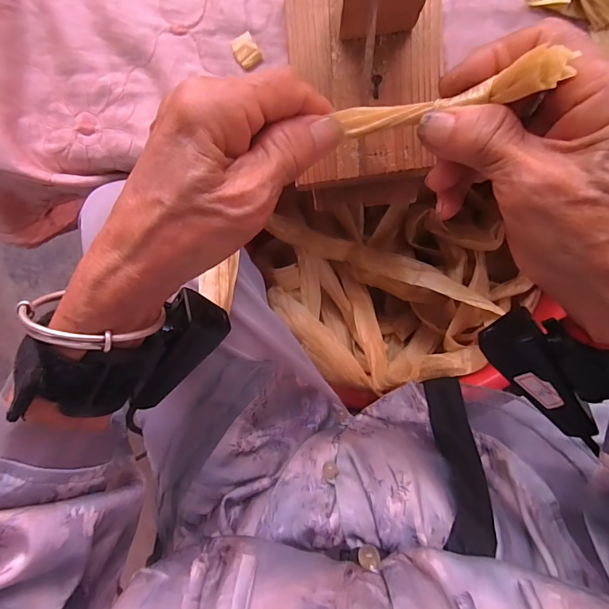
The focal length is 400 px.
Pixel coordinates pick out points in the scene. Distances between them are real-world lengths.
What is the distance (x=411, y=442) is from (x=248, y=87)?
0.262 meters

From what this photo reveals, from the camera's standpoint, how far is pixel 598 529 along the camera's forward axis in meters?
0.246

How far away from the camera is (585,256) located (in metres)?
0.156

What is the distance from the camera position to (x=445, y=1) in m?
0.245

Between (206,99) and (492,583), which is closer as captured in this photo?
(206,99)

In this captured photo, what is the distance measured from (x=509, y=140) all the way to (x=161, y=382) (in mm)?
205

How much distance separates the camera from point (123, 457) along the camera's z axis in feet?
0.934

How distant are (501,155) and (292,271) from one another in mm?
238

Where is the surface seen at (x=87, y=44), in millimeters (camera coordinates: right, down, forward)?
(-151, -180, 257)

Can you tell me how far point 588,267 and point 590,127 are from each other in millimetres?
52

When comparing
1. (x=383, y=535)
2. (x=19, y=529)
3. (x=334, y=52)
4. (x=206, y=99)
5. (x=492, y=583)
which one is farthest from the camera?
(x=383, y=535)

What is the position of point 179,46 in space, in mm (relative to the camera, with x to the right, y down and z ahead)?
(-85, -175, 255)

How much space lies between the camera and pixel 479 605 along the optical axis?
18.4 centimetres

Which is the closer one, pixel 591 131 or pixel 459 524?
pixel 591 131

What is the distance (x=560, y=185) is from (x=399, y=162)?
9.9cm

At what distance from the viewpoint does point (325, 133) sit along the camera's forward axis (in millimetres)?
166

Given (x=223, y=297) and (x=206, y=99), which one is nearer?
(x=206, y=99)

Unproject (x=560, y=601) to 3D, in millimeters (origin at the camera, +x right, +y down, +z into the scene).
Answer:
(103, 119, 179)

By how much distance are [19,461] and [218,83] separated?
0.173 metres

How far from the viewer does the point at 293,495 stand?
27.4 centimetres

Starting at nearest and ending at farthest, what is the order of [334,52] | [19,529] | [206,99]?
[206,99], [19,529], [334,52]

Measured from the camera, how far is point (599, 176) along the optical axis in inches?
5.74

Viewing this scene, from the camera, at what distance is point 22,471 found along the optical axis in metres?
0.170
